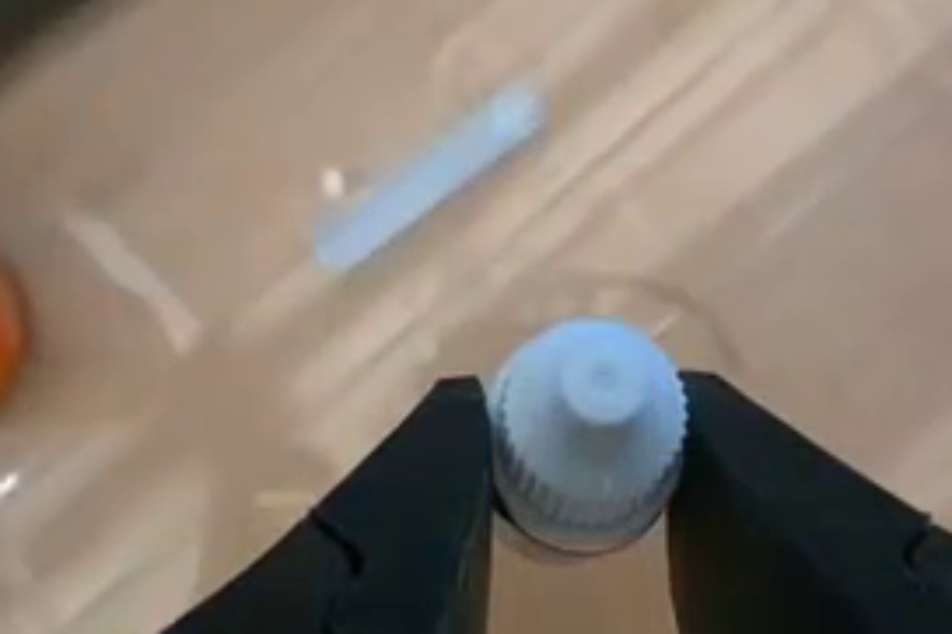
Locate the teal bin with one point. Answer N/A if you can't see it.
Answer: N/A
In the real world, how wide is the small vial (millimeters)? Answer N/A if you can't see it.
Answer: 15 mm
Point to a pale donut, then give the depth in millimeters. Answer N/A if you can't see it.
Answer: N/A
